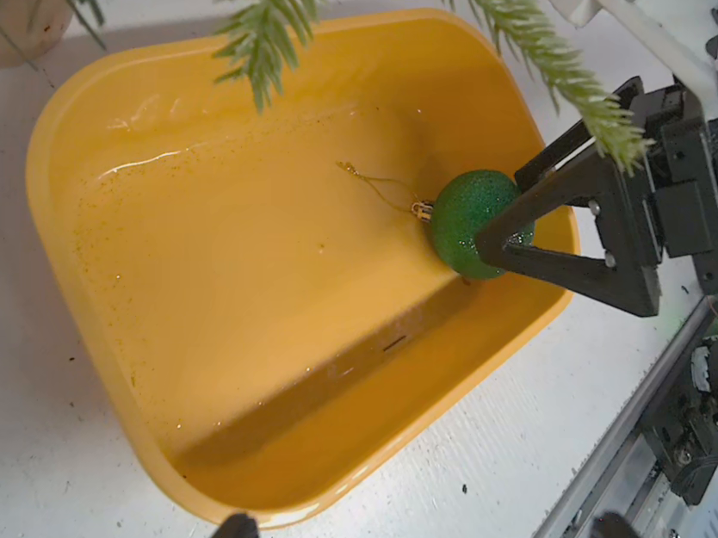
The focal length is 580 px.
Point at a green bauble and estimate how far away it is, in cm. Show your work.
Location: (479, 194)
Edge pixels: (460, 274), (480, 170)
Size in pixels = √((480 − 460)² + (274 − 170)²) = 106 px
True size ≈ 5.8 cm
Depth = focal length × true size ÷ size in pixels = 580 × 5.8 ÷ 106 = 31.7 cm
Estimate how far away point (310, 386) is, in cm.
28.1
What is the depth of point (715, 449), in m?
0.421
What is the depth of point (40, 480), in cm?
20.9
